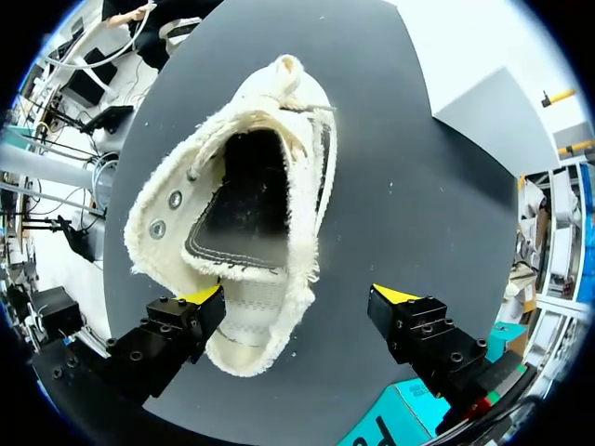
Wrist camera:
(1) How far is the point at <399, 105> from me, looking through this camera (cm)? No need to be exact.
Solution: Its depth is about 18 centimetres.
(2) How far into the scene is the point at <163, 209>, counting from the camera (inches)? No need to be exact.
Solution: Looks like 3 inches.
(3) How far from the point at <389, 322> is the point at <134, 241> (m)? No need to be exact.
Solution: Roughly 0.13 metres.
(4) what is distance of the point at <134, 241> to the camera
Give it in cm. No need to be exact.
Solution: Looks like 7 centimetres.
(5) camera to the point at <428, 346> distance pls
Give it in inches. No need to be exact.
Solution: Maybe 2 inches.
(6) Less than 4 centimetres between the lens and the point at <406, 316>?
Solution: No
